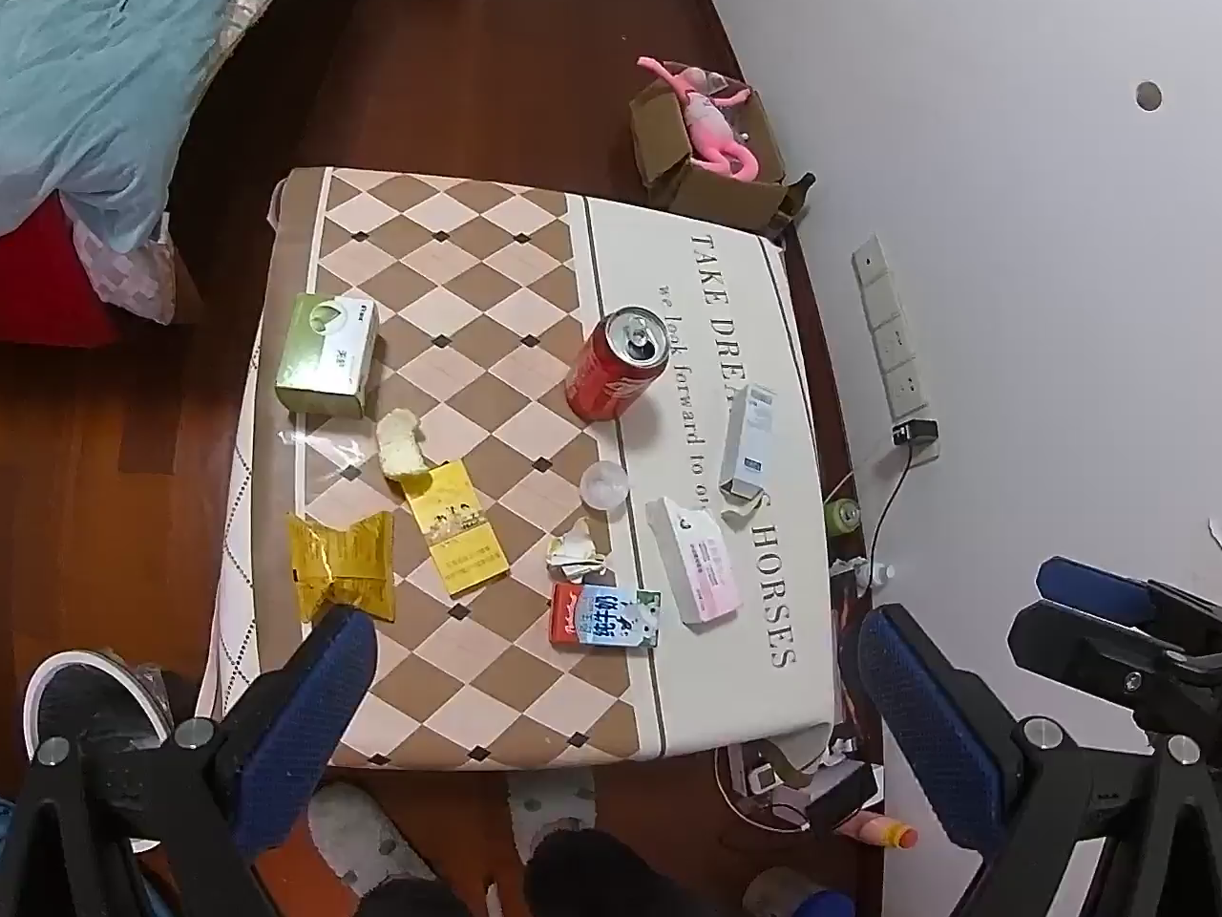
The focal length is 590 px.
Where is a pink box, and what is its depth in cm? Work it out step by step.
Position in the image: (697, 560)
Endpoints: (675, 501), (715, 620)
Size in pixels = √((715 − 675)² + (620 − 501)²) = 126 px
Real size ≈ 10.8 cm
Depth = focal length × real size ÷ size in pixels = 590 × 10.8 ÷ 126 = 50.6 cm
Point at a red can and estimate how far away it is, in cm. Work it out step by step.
Position in the image: (616, 367)
Endpoints: (587, 338), (644, 392)
Size in pixels = √((644 − 587)² + (392 − 338)²) = 79 px
Real size ≈ 6.2 cm
Depth = focal length × real size ÷ size in pixels = 590 × 6.2 ÷ 79 = 46.3 cm
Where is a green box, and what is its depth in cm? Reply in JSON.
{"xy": [326, 355], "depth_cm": 41.1}
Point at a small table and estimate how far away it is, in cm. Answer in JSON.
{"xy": [706, 705], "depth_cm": 48.1}
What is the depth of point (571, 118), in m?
1.227
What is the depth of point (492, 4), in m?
1.303
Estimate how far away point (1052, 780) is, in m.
0.055
